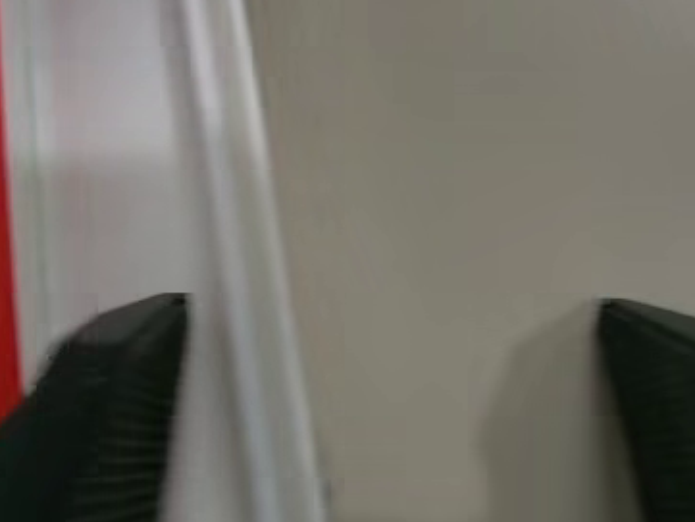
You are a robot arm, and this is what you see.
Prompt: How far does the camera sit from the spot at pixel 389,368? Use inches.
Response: 4.1

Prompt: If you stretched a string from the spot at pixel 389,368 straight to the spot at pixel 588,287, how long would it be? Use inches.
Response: 1.1

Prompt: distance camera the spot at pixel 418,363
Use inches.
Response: 4.1

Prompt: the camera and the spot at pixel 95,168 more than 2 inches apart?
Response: yes

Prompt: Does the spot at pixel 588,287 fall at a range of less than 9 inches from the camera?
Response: yes

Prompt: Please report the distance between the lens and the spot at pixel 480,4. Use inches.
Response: 4.4

